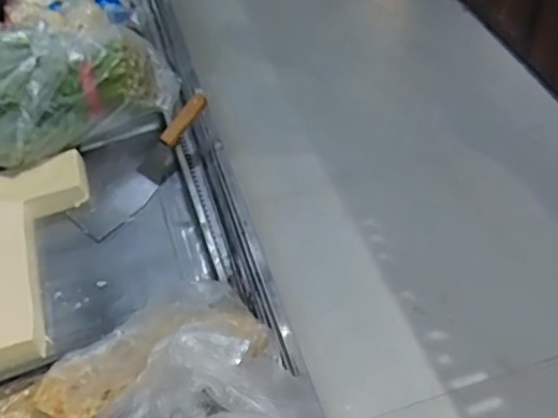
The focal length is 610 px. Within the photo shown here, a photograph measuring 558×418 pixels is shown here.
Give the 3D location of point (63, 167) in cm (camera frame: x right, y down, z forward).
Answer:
(-43.1, -8.3, 123.5)

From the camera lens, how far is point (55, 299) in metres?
1.084

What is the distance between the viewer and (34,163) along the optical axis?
1.246 m

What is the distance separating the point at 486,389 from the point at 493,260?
1.447 ft

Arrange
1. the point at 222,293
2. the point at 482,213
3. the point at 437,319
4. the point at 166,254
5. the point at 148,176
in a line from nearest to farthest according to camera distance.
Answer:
1. the point at 222,293
2. the point at 166,254
3. the point at 148,176
4. the point at 437,319
5. the point at 482,213

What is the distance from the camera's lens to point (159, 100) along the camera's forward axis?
137.0cm

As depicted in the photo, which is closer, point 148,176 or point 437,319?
point 148,176

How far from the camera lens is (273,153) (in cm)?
212.1

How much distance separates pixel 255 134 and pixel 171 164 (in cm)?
88.9

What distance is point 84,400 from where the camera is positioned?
34.95 inches

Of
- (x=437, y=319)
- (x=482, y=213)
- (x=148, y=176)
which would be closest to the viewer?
(x=148, y=176)

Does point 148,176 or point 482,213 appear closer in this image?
point 148,176

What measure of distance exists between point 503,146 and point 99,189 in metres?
1.578

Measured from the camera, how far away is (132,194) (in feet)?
4.171

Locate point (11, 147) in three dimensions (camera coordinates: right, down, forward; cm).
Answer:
(-51.4, -11.8, 118.4)

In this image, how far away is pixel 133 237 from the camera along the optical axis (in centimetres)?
117.1

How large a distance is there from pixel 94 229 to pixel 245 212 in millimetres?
297

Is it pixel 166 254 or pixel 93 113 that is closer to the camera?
pixel 166 254

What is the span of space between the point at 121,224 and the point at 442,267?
1.077 m

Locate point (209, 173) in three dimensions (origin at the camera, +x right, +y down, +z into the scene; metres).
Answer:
(-0.142, -0.073, 1.257)

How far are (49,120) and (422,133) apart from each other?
5.399ft

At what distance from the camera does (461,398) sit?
156.9 centimetres

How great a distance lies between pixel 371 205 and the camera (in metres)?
2.076
